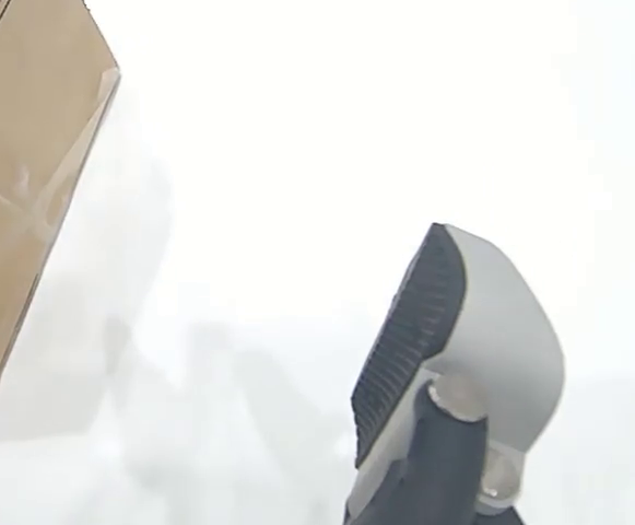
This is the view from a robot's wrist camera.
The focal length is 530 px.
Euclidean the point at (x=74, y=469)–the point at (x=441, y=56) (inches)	11
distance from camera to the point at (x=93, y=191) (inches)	11
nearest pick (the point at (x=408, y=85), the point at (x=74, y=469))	point at (x=74, y=469)
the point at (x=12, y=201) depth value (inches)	9
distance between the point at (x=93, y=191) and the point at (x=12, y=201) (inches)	2
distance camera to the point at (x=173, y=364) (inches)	10
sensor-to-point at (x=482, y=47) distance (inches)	12
